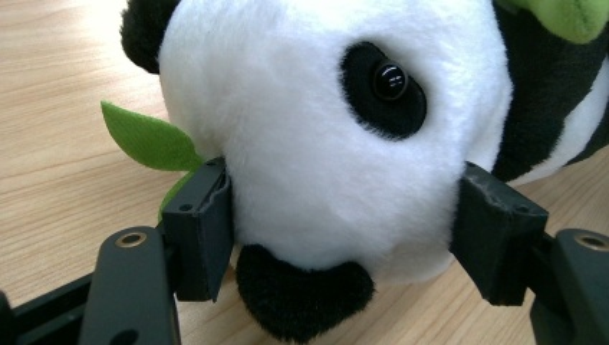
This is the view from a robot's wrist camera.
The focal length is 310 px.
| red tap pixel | not visible |
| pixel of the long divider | not in this picture |
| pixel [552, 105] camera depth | 0.110 m |
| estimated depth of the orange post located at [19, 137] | no orange post visible |
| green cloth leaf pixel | [147, 137] |
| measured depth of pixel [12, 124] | 0.150 m |
